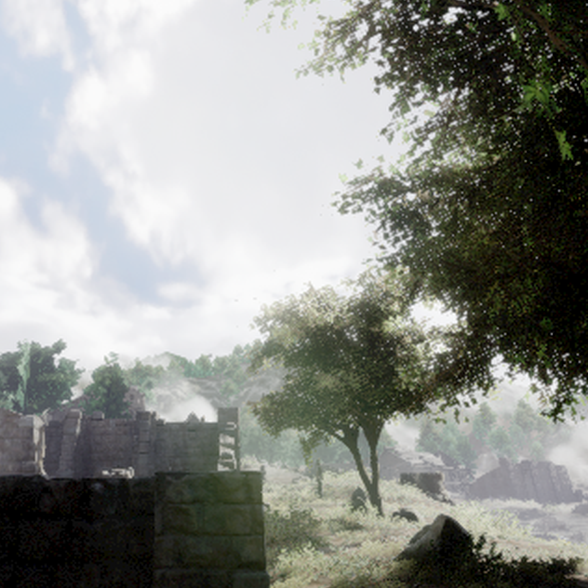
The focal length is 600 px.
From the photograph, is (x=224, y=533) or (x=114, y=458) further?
(x=114, y=458)

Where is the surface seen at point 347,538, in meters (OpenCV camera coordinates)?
(1.41, 7.27, 19.83)

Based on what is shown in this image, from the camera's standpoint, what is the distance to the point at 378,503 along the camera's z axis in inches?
951

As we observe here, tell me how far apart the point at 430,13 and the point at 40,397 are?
71.7 meters

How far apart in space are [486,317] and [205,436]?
31.9 metres

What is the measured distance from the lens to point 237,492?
7519 mm

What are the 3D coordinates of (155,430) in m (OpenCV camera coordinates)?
(-8.51, 7.97, 36.27)

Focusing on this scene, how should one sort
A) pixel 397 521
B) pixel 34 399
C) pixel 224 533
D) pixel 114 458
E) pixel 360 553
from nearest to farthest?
pixel 224 533
pixel 360 553
pixel 397 521
pixel 114 458
pixel 34 399

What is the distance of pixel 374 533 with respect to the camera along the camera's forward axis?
19553mm

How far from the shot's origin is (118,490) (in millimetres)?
7715

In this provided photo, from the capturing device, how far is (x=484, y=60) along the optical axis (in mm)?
3570

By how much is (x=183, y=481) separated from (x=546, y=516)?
7368 cm

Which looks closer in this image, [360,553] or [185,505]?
[185,505]

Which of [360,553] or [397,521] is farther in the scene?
[397,521]

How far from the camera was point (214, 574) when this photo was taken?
7.20 metres

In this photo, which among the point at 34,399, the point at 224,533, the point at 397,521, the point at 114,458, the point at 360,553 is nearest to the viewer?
the point at 224,533

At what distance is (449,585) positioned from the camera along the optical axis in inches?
525

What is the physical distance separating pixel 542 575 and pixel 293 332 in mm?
11351

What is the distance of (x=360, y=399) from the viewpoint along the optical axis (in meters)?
25.2

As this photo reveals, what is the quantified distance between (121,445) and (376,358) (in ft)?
59.4

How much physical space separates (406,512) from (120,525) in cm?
2045

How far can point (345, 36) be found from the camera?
199 inches

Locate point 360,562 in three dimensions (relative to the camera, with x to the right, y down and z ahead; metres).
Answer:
(1.36, 6.06, 15.16)
